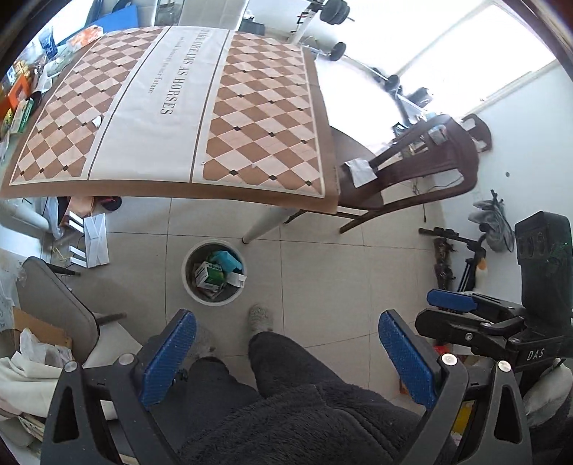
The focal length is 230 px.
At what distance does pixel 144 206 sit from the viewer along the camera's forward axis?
1017 mm

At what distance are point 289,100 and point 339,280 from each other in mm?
1072

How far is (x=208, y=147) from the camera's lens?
436 millimetres

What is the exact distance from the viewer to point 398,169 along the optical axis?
1.001 metres

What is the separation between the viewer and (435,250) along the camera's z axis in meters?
1.850

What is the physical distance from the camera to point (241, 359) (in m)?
1.006

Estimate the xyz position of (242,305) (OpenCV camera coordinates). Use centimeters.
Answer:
(-22.1, 36.8, 109.1)

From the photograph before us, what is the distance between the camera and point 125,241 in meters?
0.937

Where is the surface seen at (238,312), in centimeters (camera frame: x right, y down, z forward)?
(-24.4, 40.3, 107.2)

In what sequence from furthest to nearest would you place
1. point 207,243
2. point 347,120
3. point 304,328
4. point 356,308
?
point 347,120, point 356,308, point 304,328, point 207,243

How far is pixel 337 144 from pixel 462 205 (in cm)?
154.2

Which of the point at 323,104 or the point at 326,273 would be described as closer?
the point at 323,104

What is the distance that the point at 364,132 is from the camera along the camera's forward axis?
74.02 inches

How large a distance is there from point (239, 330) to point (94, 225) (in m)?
0.948

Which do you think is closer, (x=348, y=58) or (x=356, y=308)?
(x=356, y=308)

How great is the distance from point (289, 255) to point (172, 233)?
25.24 inches

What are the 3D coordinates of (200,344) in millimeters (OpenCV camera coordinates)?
(-390, 499, 882)

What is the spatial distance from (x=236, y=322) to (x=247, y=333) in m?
0.084

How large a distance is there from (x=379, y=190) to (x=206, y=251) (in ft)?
2.869

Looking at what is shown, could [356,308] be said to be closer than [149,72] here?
No

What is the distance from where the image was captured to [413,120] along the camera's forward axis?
2306 mm

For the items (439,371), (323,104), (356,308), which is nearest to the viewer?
(439,371)

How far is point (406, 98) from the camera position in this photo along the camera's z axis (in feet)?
8.658
